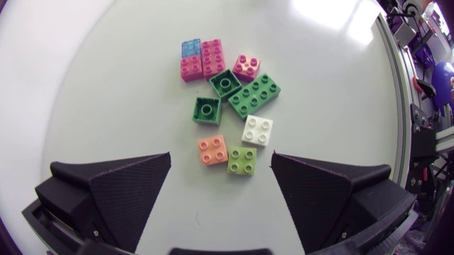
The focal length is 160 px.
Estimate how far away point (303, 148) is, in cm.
18.5
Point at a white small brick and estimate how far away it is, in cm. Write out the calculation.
Pixel: (257, 130)
Endpoints: (244, 127), (270, 133)
Apparent size = √((270 − 244)² + (133 − 127)²) = 27 px
True size ≈ 3.2 cm
Distance = focal length × true size / apparent size = 160 × 3.2 / 27 = 19.0 cm
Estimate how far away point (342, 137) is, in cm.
17.8
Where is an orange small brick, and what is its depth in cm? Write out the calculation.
Pixel: (211, 150)
Endpoints: (199, 154), (226, 147)
Apparent size = √((226 − 199)² + (154 − 147)²) = 28 px
True size ≈ 3.2 cm
Distance = focal length × true size / apparent size = 160 × 3.2 / 28 = 18.3 cm
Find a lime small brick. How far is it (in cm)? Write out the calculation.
Pixel: (242, 161)
Endpoints: (229, 159), (255, 161)
Apparent size = √((255 − 229)² + (161 − 159)²) = 26 px
True size ≈ 3.0 cm
Distance = focal length × true size / apparent size = 160 × 3.0 / 26 = 18.5 cm
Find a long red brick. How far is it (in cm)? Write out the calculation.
Pixel: (211, 57)
Endpoints: (202, 60), (223, 57)
Apparent size = √((223 − 202)² + (60 − 57)²) = 21 px
True size ≈ 3.0 cm
Distance = focal length × true size / apparent size = 160 × 3.0 / 21 = 22.9 cm
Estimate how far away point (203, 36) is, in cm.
26.0
